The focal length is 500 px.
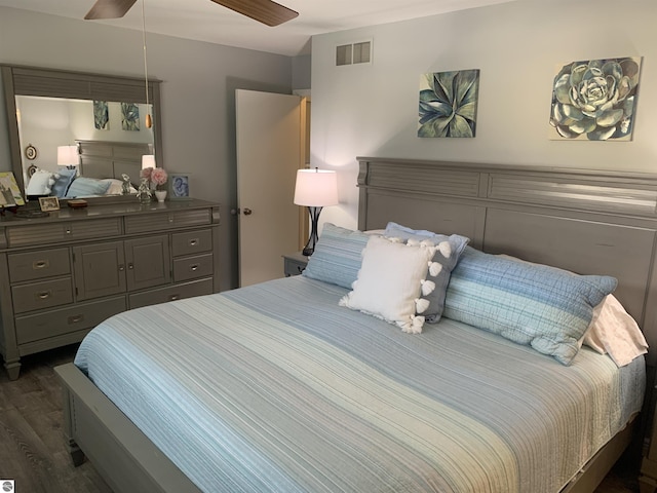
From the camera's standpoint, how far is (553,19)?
2.62 metres

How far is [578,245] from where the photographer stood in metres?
2.57

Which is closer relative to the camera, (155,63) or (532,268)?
(532,268)

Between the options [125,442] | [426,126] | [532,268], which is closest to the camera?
[125,442]

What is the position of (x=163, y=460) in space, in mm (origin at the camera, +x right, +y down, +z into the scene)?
(-530, 688, 1616)

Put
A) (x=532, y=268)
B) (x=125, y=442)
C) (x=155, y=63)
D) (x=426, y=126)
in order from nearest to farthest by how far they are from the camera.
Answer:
(x=125, y=442), (x=532, y=268), (x=426, y=126), (x=155, y=63)

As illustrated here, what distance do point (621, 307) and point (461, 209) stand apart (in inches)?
40.3

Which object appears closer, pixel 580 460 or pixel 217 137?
pixel 580 460

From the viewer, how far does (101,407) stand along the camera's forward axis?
1.97 m

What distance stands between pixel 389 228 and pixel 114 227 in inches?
76.1

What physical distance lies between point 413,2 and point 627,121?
1.33m

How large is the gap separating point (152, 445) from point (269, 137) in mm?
3356

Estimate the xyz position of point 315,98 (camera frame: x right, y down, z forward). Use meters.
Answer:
(-0.10, -1.16, 3.92)

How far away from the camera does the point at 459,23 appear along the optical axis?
301 cm

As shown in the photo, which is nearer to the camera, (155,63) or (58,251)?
(58,251)

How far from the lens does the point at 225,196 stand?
4.63 m

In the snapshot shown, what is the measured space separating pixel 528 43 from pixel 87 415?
2821 millimetres

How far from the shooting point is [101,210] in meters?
3.64

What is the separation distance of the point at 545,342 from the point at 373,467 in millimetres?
1074

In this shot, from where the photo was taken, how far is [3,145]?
11.1 ft

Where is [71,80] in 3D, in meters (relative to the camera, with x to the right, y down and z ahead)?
(-1.84, -1.19, 3.61)

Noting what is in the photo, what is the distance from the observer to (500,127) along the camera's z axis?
114 inches

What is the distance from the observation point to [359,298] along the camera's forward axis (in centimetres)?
246
